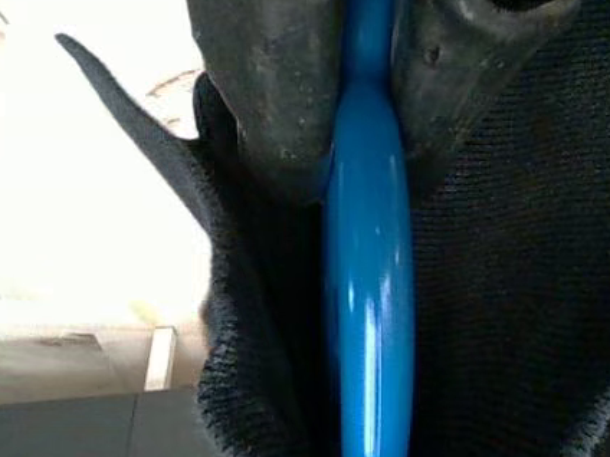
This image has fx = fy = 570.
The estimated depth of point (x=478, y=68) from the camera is 6 cm.
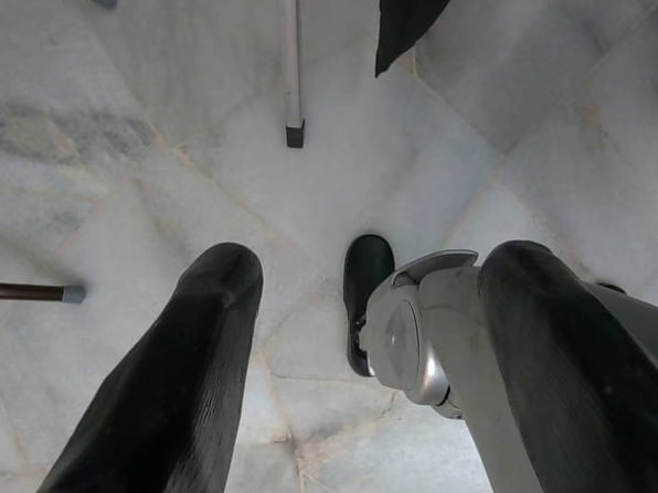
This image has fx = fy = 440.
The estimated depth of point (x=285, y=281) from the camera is 63 cm.
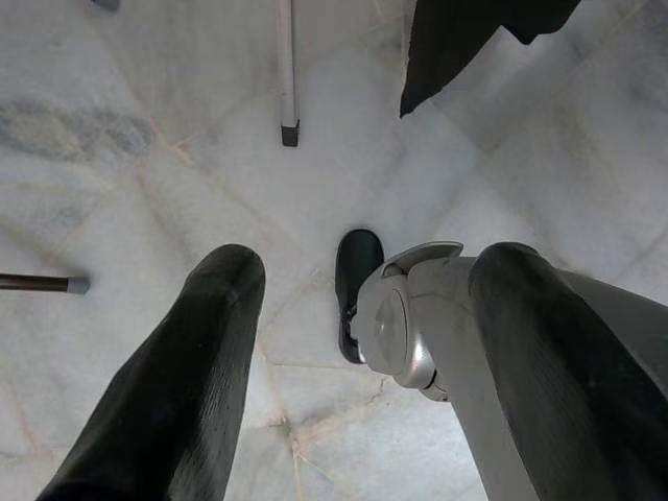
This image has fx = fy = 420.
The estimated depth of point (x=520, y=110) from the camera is 63 cm.
